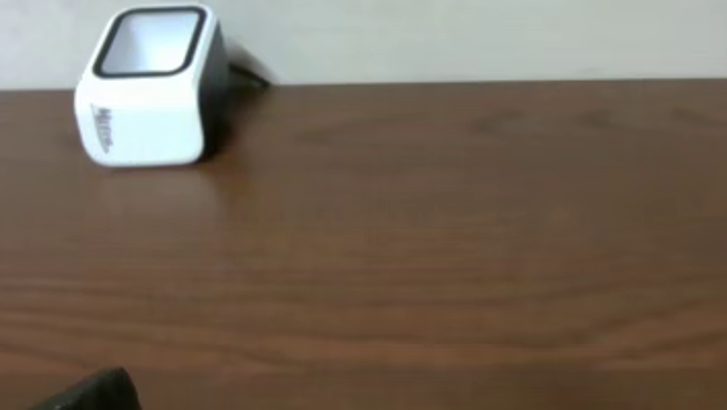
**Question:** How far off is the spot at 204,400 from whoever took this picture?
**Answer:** 31.9 cm.

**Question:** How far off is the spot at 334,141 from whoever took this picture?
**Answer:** 52.2 cm.

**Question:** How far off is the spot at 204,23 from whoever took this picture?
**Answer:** 52.8 cm.

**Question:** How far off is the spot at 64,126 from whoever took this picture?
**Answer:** 59.5 cm.

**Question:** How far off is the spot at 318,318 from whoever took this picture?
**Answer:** 35.5 cm.

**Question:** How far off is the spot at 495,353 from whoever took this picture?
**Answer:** 31.6 cm.

